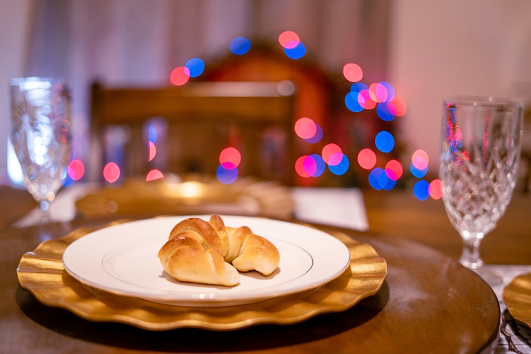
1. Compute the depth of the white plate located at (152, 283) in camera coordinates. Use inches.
about 29.9 inches
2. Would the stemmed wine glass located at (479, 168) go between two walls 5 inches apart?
yes
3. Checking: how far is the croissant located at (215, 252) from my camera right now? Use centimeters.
about 75.1 centimeters
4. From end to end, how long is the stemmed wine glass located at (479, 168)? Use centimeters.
about 19.0 centimeters
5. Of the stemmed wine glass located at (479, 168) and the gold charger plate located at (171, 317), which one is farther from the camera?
the stemmed wine glass
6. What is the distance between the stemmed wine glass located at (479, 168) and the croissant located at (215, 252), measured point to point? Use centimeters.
about 34.6 centimeters
